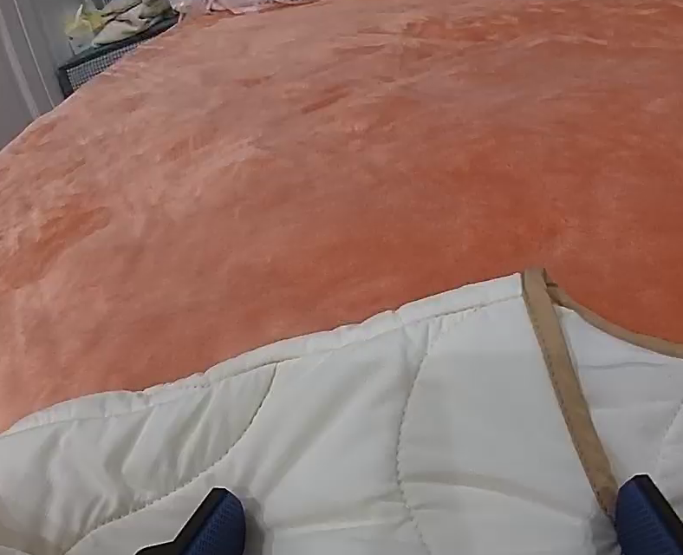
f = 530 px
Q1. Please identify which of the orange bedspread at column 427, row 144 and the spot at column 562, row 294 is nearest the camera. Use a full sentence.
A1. Of the orange bedspread at column 427, row 144 and the spot at column 562, row 294, the lower depth value goes to the spot at column 562, row 294.

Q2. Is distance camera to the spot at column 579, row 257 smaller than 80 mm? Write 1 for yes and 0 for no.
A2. 0

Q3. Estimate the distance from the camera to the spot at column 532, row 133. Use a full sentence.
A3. The spot at column 532, row 133 lies at roughly 239 mm from the camera.

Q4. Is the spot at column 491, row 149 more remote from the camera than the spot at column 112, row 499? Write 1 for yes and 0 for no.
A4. 1

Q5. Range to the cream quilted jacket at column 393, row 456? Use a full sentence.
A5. The photo places the cream quilted jacket at column 393, row 456 at a depth of 109 mm.

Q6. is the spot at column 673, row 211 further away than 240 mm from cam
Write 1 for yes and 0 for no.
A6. 0

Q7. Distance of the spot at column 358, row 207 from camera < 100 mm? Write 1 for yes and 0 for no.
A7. 0

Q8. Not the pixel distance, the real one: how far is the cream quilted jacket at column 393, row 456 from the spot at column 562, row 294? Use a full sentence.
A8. The real-world distance between the cream quilted jacket at column 393, row 456 and the spot at column 562, row 294 is approximately 74 mm.

